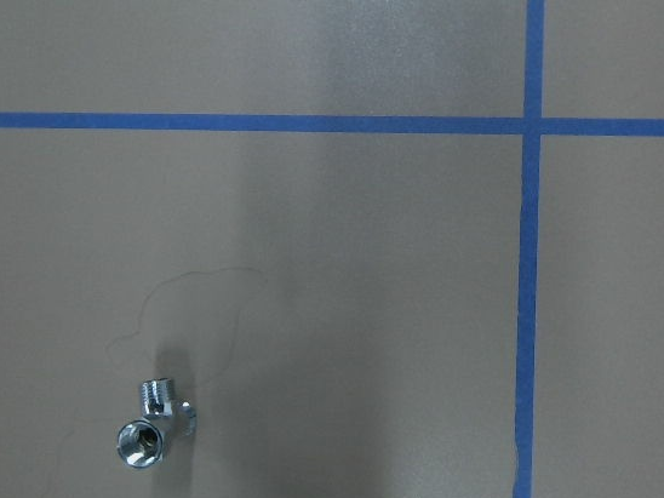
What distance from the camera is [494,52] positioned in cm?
33.8

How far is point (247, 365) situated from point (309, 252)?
78 millimetres

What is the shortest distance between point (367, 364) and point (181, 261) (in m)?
0.13

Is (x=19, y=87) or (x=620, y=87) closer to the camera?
(x=620, y=87)

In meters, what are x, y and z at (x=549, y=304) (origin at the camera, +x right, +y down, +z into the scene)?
(0.126, 0.032, 0.324)

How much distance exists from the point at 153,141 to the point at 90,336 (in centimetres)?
12.8

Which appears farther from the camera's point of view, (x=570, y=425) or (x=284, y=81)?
(x=284, y=81)

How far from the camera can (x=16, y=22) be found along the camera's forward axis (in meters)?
0.37

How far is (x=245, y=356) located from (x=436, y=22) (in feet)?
0.77

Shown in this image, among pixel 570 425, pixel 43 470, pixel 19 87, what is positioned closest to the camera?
pixel 570 425

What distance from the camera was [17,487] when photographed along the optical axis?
0.34 meters

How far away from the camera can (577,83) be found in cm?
33.2

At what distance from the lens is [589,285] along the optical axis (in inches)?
12.70

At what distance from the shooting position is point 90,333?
0.34 m

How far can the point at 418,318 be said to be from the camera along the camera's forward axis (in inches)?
12.96

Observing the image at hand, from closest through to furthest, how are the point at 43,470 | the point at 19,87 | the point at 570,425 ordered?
the point at 570,425
the point at 43,470
the point at 19,87

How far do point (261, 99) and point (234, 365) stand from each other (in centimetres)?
16.4

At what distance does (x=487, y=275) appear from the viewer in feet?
1.08

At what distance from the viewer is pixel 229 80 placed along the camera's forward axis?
350 mm

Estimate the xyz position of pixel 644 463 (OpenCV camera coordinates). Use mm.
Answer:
(175, 121, 313)

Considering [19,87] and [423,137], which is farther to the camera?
[19,87]

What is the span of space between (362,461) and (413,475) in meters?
0.03

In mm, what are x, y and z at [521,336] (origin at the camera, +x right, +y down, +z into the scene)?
(110, 51, 324)
